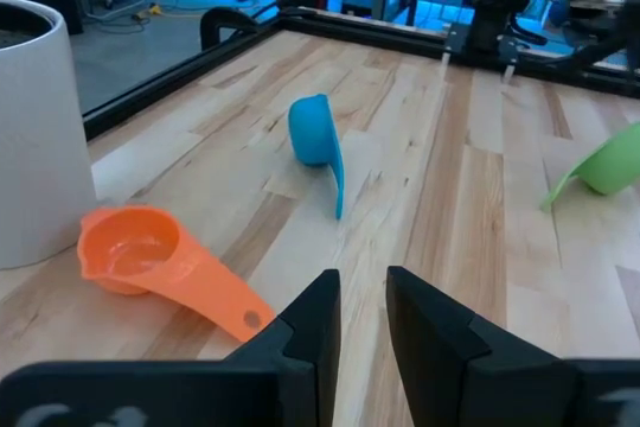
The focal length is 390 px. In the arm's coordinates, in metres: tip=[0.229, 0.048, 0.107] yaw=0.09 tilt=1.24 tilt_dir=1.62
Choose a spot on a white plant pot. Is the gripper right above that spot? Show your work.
White plant pot: at (19, 185)
Spot straight below the gripper: below the image
Error right in the image ≈ -0.189 m
Error up in the image ≈ 0.115 m
Image right, in the arm's axes = (cos(yaw), sin(yaw)) = (cos(0.09), sin(0.09)) = (0.996, 0.090)
Image up, in the arm's axes = (-sin(yaw), cos(yaw)) = (-0.090, 0.996)
Move = error right * image right + error up * image up = -0.189 * (0.996, 0.090) + 0.115 * (-0.090, 0.996) = (-0.199, 0.098) m
Goal = tip + move = (0.229, 0.048) + (-0.199, 0.098) = (0.030, 0.146) m
Length of the move = sqrt((-0.199)^2 + 0.098^2) = 0.222 m
Lined up (within 0.02 m)? 0.222 >= 0.02, so no
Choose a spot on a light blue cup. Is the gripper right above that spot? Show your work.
Light blue cup: at (312, 120)
Spot straight below the gripper: below the image
Error right in the image ≈ -0.018 m
Error up in the image ≈ 0.248 m
Image right, in the arm's axes = (cos(yaw), sin(yaw)) = (cos(0.09), sin(0.09)) = (0.996, 0.090)
Image up, in the arm's axes = (-sin(yaw), cos(yaw)) = (-0.090, 0.996)
Move = error right * image right + error up * image up = -0.018 * (0.996, 0.090) + 0.248 * (-0.090, 0.996) = (-0.040, 0.245) m
Goal = tip + move = (0.229, 0.048) + (-0.040, 0.245) = (0.189, 0.293) m
Length of the move = sqrt((-0.040)^2 + 0.245^2) = 0.248 m
Lined up (within 0.02 m)? 0.248 >= 0.02, so no
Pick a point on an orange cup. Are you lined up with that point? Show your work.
Orange cup: at (142, 256)
Spot straight below the gripper: below the image
Error right in the image ≈ -0.126 m
Error up in the image ≈ 0.114 m
Image right, in the arm's axes = (cos(yaw), sin(yaw)) = (cos(0.09), sin(0.09)) = (0.996, 0.090)
Image up, in the arm's axes = (-sin(yaw), cos(yaw)) = (-0.090, 0.996)
Move = error right * image right + error up * image up = -0.126 * (0.996, 0.090) + 0.114 * (-0.090, 0.996) = (-0.136, 0.102) m
Goal = tip + move = (0.229, 0.048) + (-0.136, 0.102) = (0.093, 0.150) m
Length of the move = sqrt((-0.136)^2 + 0.102^2) = 0.170 m
Lined up (within 0.02 m)? 0.170 >= 0.02, so no
